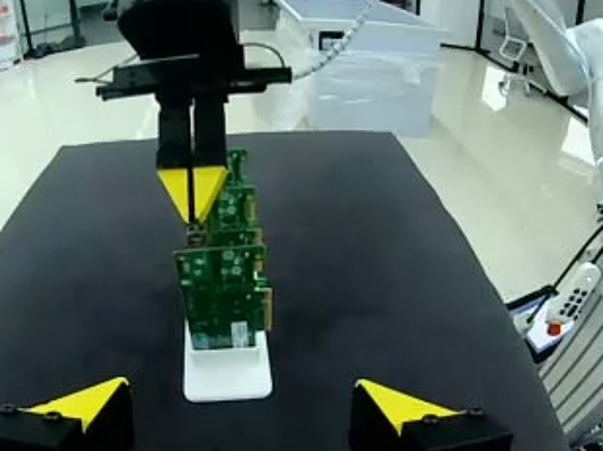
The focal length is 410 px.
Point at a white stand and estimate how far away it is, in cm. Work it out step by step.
Position in the image: (230, 374)
Endpoints: (185, 362), (269, 362)
Apparent size = 269 - 185 = 84 px
True size ~ 7.9 cm
Distance = focal length * true size / apparent size = 410 * 7.9 / 84 = 38.6 cm
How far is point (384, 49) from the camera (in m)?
2.19
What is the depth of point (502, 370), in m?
0.35
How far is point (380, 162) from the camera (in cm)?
69.7
